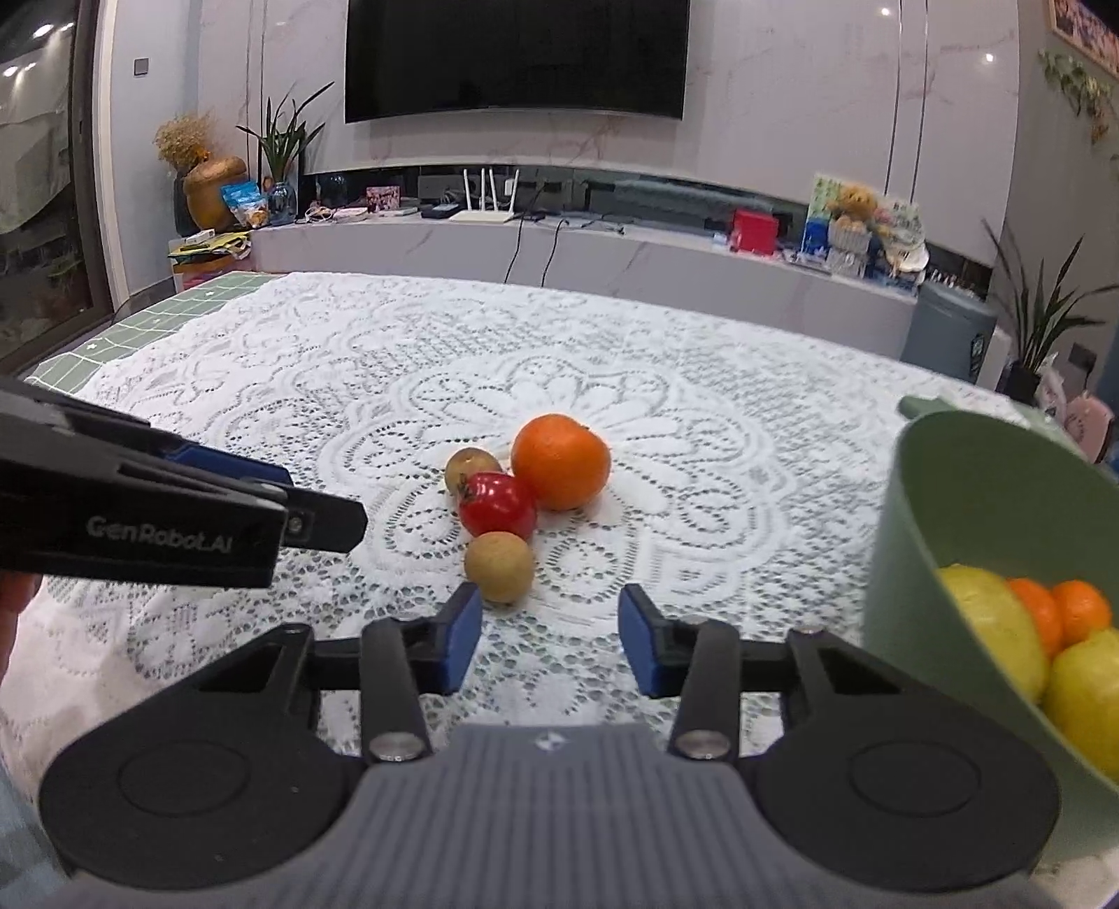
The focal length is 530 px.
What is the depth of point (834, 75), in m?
1.131
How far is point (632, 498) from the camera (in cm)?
25.5
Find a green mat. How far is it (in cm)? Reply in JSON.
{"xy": [189, 308], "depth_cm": 52.6}
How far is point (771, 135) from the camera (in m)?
1.326
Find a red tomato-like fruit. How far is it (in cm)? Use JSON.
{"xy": [499, 505], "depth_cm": 20.5}
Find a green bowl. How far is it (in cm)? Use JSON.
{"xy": [910, 532], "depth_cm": 11.3}
